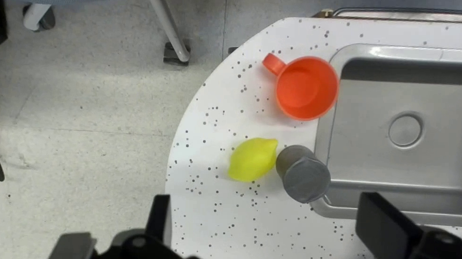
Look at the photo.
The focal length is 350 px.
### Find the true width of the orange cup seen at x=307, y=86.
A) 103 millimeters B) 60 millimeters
B

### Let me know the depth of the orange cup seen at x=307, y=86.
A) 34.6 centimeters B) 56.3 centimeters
A

